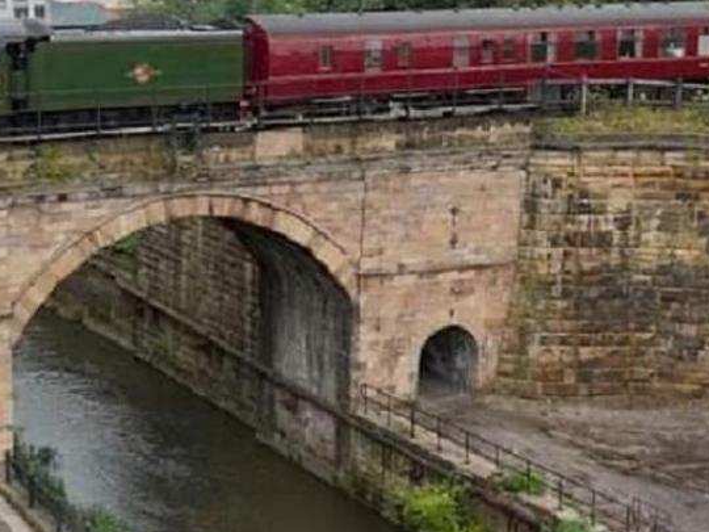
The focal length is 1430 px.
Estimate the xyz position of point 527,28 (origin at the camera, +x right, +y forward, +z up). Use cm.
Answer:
(334, 2857, 467)

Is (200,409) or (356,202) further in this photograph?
(200,409)

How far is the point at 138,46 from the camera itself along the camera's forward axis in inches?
950

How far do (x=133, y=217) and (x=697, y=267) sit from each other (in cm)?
1124

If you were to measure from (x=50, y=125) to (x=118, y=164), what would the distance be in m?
1.33

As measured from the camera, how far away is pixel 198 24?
88.8ft

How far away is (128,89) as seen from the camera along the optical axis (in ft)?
79.6

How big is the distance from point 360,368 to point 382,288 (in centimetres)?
156

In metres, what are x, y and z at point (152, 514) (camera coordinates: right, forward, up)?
(-3.70, 26.25, -4.53)

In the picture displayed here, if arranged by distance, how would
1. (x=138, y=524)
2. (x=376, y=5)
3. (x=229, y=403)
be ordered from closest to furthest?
1. (x=138, y=524)
2. (x=229, y=403)
3. (x=376, y=5)

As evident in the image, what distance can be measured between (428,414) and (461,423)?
62 centimetres

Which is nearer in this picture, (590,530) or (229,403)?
(590,530)

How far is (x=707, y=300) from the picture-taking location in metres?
28.4

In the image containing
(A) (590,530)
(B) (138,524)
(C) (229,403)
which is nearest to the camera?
(A) (590,530)

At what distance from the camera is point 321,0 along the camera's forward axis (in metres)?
44.1

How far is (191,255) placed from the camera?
108 feet

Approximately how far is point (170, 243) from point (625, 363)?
11060mm

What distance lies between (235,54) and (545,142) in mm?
6426

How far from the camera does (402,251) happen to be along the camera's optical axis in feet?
89.2

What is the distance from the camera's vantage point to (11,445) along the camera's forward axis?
23.3 m

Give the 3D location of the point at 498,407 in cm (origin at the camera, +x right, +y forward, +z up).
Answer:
(269, 2820, -269)

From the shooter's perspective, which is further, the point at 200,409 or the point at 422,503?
the point at 200,409

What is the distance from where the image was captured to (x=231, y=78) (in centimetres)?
2569
